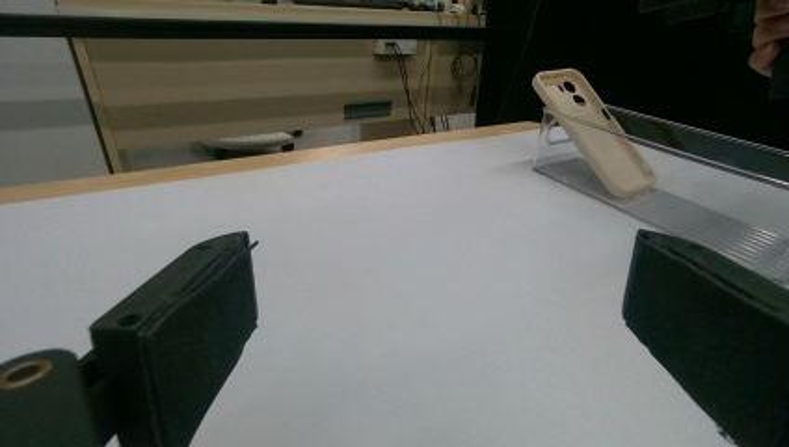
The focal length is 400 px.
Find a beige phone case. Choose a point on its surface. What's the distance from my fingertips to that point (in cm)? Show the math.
Where the fingertips would meet: pixel (432, 246), depth ~ 11.2 cm
Beige phone case: pixel (566, 92), depth ~ 47.5 cm
Forward = object depth - fingertip depth = 47.5 - 11.2 = 36.3 cm
Right of the fingertips ~ 19.4 cm
Down from the fingertips ~ -16.1 cm
Straight-line distance = sqrt(forward**2 + right**2 + down**2) = sqrt(36.3**2 + 19.4**2 + (-16.1)**2) = 44.2 cm
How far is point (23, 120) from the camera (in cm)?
109.2
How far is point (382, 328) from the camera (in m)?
0.236
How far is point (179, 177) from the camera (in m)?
0.451
